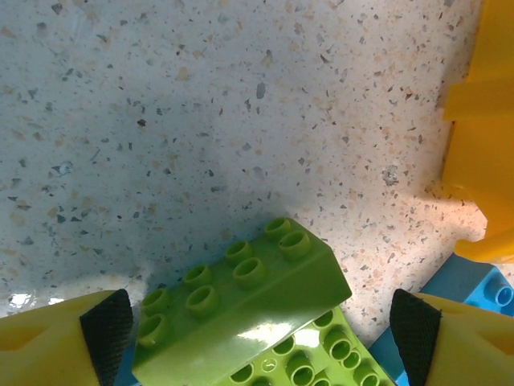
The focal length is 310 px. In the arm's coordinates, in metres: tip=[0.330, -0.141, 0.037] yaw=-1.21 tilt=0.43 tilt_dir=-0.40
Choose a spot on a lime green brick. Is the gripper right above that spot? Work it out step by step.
Lime green brick: at (242, 293)
Going straight down, the gripper lands at: (261, 307)
Error right in the picture ≈ -0.006 m
Error up in the picture ≈ 0.007 m
Picture right, in the arm's axes = (cos(yaw), sin(yaw)) = (cos(-1.21), sin(-1.21)) = (0.353, -0.936)
Picture up, in the arm's axes = (-sin(yaw), cos(yaw)) = (0.936, 0.353)
Move = error right * picture right + error up * picture up = -0.006 * (0.353, -0.936) + 0.007 * (0.936, 0.353) = (0.004, 0.008) m
New position = tip + move = (0.330, -0.141) + (0.004, 0.008) = (0.334, -0.133) m
Distance to move = sqrt(0.004^2 + 0.008^2) = 0.009 m
Lined up (within 0.02 m)? 0.009 < 0.02, so yes
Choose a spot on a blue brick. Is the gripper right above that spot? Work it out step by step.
Blue brick: at (474, 285)
Going straight down, the gripper lands at: (261, 307)
Error right in the picture ≈ 0.095 m
Error up in the picture ≈ -0.010 m (measured in the arm's xy plane; from this camera angle, the point appears above the landing spot)
Picture right, in the arm's axes = (cos(yaw), sin(yaw)) = (cos(-1.21), sin(-1.21)) = (0.353, -0.936)
Picture up, in the arm's axes = (-sin(yaw), cos(yaw)) = (0.936, 0.353)
Move = error right * picture right + error up * picture up = 0.095 * (0.353, -0.936) + (-0.010) * (0.936, 0.353) = (0.024, -0.092) m
New position = tip + move = (0.330, -0.141) + (0.024, -0.092) = (0.354, -0.233) m
Distance to move = sqrt(0.024^2 + (-0.092)^2) = 0.095 m
Lined up (within 0.02 m)? 0.095 >= 0.02, so no
